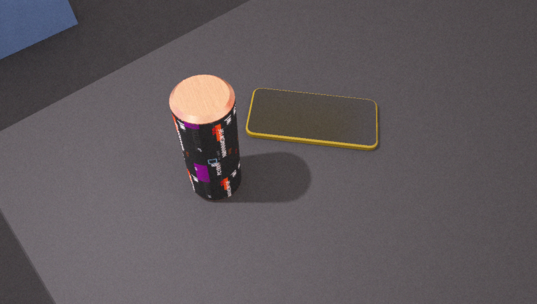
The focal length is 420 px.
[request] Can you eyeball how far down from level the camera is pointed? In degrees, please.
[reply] about 55°
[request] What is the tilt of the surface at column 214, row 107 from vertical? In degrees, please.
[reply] about 90°
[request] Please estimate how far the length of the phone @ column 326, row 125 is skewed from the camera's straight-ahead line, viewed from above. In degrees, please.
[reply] about 83°
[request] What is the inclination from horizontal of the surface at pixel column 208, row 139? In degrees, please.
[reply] about 90°
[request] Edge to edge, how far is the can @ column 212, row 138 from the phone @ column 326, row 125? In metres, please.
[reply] about 0.04 m
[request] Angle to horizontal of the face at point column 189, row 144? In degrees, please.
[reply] about 90°
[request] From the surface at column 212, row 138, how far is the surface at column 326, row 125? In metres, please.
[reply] about 0.18 m
